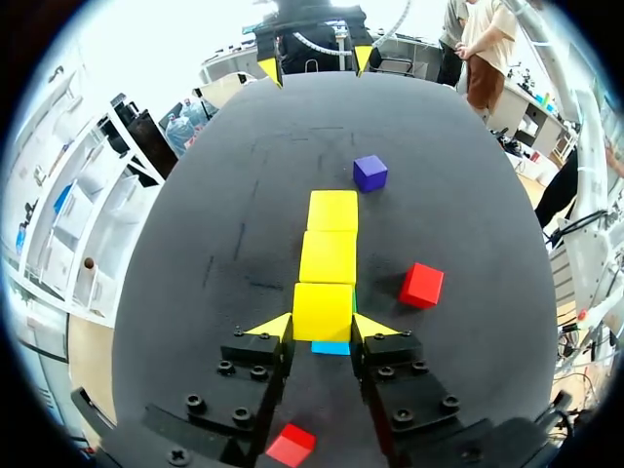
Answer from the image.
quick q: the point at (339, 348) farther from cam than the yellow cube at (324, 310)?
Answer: Yes
